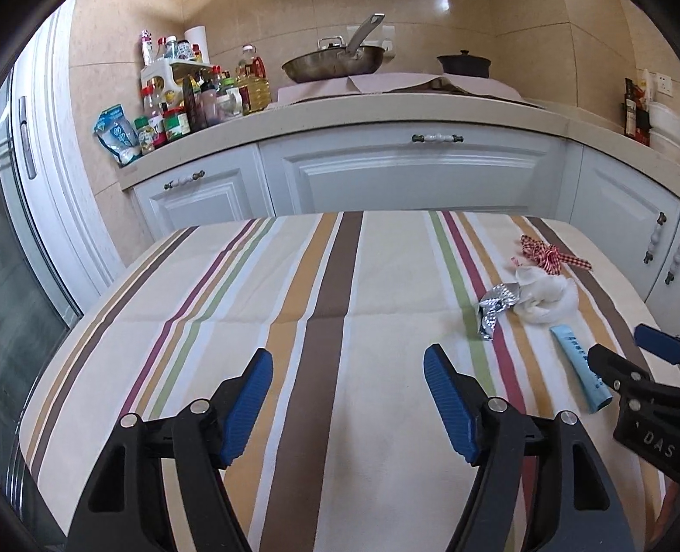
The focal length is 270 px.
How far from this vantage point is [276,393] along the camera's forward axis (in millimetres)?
169

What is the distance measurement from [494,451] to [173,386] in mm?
225

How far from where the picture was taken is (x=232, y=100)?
0.567 metres

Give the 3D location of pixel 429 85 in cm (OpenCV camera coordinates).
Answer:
(20.3, -44.6, 48.1)

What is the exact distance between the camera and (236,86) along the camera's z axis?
630 millimetres

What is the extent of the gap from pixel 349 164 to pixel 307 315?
1.422ft

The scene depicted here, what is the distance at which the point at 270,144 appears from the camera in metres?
0.521

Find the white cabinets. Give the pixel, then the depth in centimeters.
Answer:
(409, 174), 56.4 centimeters

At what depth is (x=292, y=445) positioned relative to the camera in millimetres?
137

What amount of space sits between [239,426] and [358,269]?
216mm

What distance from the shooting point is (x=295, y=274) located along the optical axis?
0.283m

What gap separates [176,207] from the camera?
0.584m

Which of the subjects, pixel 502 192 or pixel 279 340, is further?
pixel 502 192

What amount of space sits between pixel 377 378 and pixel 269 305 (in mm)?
128

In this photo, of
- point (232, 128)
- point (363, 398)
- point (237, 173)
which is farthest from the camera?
point (237, 173)

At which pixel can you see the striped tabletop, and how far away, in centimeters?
(344, 296), 24.3 centimeters

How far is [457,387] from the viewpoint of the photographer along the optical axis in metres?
0.083

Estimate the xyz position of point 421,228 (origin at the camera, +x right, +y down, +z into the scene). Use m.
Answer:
(0.105, -0.063, 0.332)

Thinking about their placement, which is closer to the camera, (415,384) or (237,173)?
(415,384)
